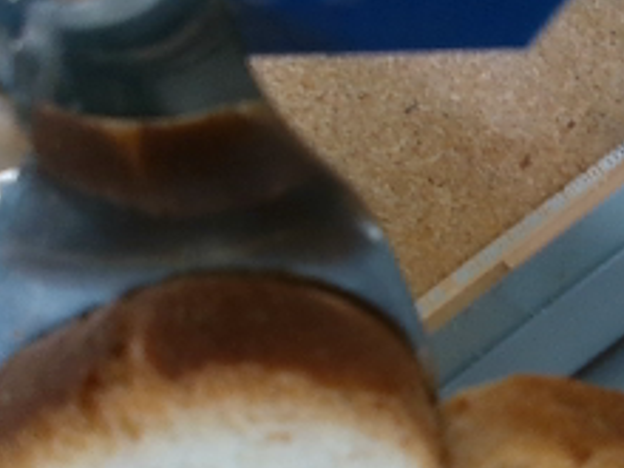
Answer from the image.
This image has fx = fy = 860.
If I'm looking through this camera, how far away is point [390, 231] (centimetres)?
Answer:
23.0 cm
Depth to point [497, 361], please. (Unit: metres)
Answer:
0.165 m
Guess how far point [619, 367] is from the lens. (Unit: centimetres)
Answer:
16.2 cm
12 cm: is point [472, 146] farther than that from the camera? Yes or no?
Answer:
Yes
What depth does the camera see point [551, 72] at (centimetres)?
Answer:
22.6 cm
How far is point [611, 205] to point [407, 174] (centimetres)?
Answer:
7.0 cm
